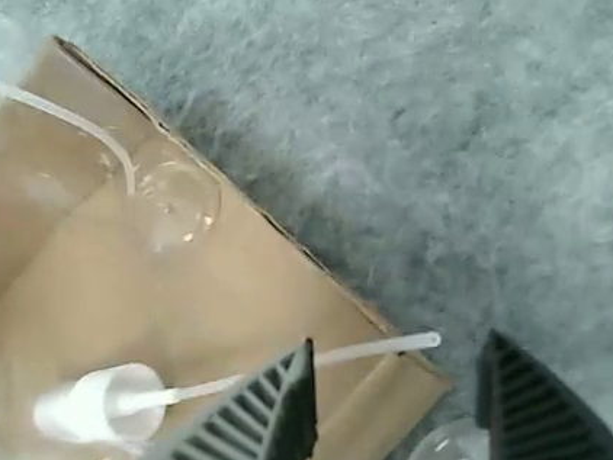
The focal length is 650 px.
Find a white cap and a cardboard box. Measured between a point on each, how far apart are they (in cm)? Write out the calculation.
White cap: at (77, 412), depth: about 19.5 cm
Cardboard box: at (45, 289), depth: about 22.8 cm
Gap in the image plane: about 4.4 cm
Depth gap = 22.8 - 19.5 = 3.3 cm
Straight-line distance = sqrt(gap in the image plane^2 + depth gap^2) = sqrt(4.4^2 + 3.3^2) = 5.5 cm
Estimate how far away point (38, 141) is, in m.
0.207
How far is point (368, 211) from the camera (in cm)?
19.9
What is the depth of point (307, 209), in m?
0.205
